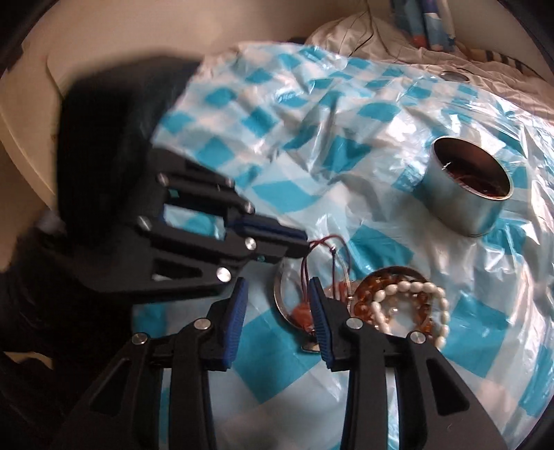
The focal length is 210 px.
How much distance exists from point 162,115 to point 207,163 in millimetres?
263

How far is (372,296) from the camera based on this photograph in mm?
143

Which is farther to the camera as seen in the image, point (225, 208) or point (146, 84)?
point (225, 208)

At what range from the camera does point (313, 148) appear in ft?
0.943

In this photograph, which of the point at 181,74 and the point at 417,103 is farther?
the point at 417,103

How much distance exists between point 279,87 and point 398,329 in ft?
1.579

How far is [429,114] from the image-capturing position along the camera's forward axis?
23.0cm

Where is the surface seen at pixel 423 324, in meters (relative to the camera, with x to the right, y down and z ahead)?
(0.105, 0.066, 0.117)

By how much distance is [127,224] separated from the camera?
93mm

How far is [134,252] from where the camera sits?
88mm

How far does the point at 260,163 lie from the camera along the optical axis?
326 mm

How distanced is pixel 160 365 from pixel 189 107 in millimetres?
454

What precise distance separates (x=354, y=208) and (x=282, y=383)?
168 mm

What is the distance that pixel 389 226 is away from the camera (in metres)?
0.171

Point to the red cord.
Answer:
(324,242)

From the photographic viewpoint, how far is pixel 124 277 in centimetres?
7.9

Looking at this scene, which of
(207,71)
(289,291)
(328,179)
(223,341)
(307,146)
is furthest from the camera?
(207,71)

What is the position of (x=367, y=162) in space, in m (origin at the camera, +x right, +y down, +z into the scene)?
(0.105, -0.082, 0.225)
